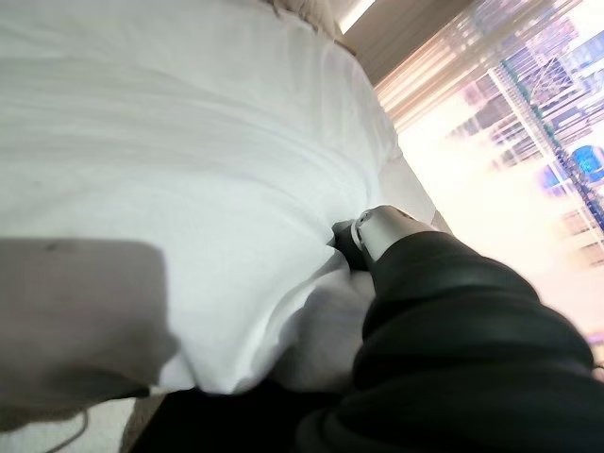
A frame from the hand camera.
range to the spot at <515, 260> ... 285.8 centimeters
